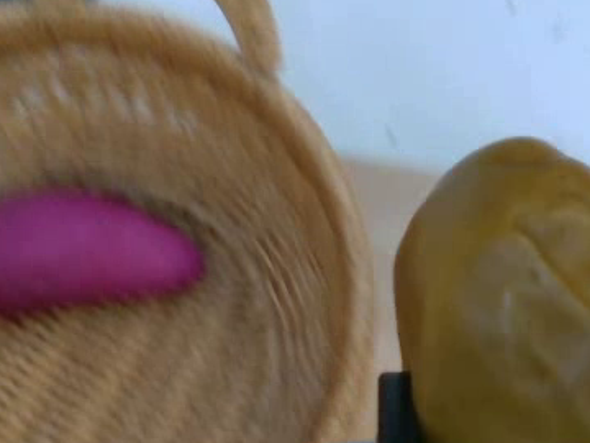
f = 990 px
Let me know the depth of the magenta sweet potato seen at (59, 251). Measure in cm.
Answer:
40.6 cm
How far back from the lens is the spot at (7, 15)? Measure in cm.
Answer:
42.0 cm
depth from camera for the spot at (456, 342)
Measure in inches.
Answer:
6.0 in
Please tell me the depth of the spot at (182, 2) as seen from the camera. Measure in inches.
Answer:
20.7 in
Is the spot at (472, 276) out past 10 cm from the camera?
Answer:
yes
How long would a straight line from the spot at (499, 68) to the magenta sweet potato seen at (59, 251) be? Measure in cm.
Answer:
22.5 cm
